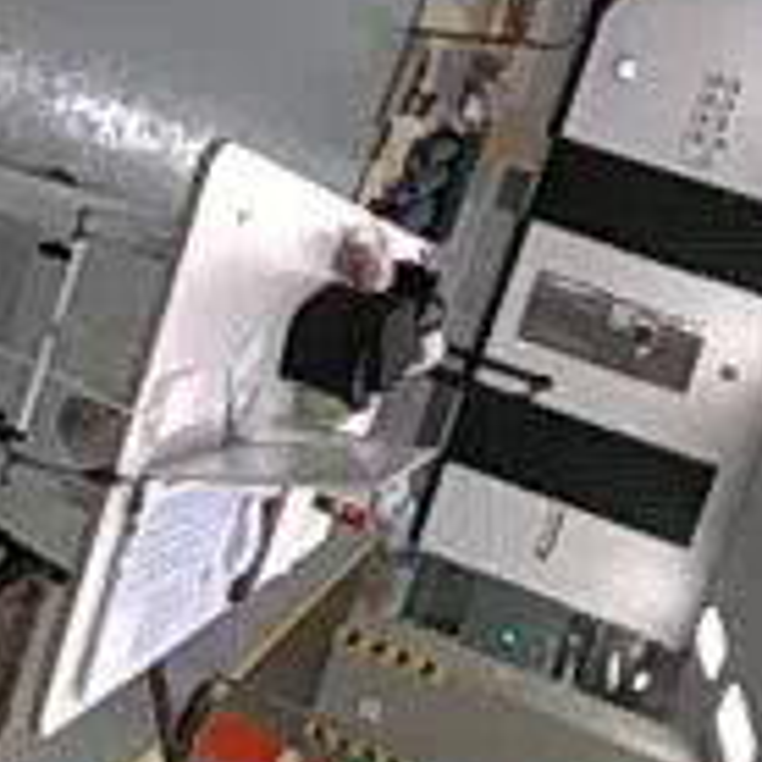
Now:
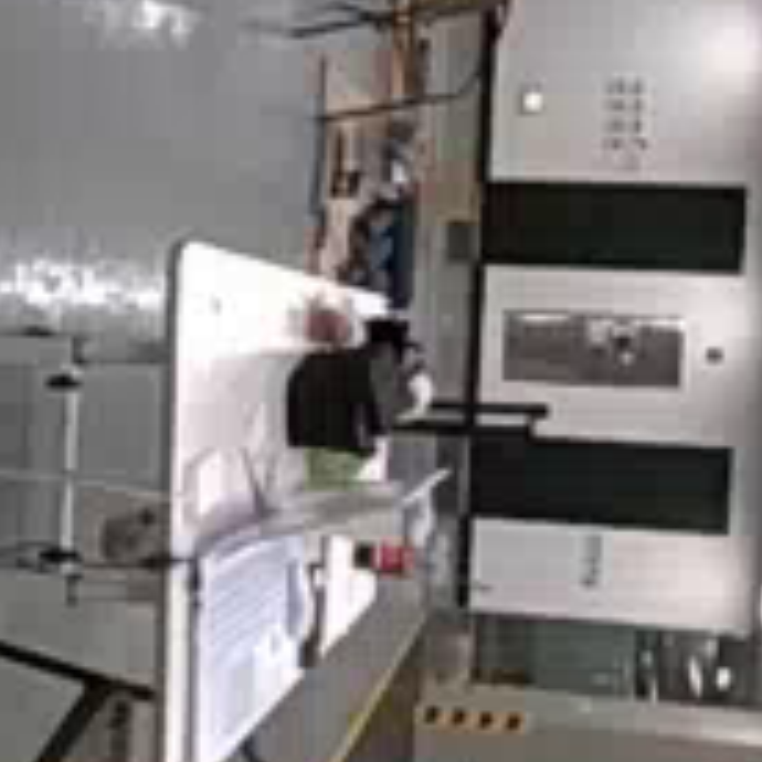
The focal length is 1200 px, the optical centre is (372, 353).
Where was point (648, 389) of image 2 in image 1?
[654, 386]
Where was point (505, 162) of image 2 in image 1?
[581, 125]
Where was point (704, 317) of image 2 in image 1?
[729, 332]
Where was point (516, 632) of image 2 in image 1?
[456, 580]
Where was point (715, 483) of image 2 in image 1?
[691, 495]
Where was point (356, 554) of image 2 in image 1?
[316, 500]
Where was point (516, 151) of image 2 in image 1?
[594, 117]
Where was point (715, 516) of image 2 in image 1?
[681, 527]
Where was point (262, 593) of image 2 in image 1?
[207, 524]
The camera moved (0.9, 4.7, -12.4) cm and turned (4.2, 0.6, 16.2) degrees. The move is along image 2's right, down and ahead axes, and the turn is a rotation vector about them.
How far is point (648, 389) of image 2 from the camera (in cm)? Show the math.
Same point in image 1: (654, 386)
Lens distortion: small
Without the rotation = (654, 386) rotated by (-4.2, -0.6, -16.2) degrees = (652, 395)
Disparity in y = 395 - 389 = 6 px, too small to triangulate
Depth by eye ≈ 904.9 cm
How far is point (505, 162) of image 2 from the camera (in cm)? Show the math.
Same point in image 1: (581, 125)
Lens distortion: small
Without the rotation = (581, 125) rotated by (-4.2, -0.6, -16.2) degrees = (507, 168)
Disparity in y = 168 - 162 = 6 px, too small to triangulate
Depth by eye ≈ 921.8 cm
